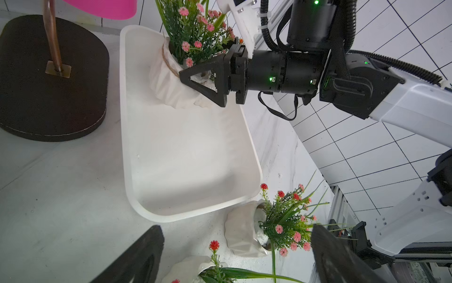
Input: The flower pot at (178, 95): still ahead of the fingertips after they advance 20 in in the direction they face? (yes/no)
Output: No.
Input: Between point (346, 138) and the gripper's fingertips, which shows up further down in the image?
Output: The gripper's fingertips.
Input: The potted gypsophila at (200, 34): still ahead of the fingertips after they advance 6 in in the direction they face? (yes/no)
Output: Yes.
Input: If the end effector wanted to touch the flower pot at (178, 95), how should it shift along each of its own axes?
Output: 9.2 cm left, then 3.2 cm up, then 21.0 cm forward.
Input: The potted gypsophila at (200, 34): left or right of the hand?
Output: Left.
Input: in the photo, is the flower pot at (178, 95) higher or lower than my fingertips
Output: Higher.
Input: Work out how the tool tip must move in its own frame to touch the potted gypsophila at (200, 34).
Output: 4.7 cm left, then 11.4 cm up, then 20.7 cm forward.
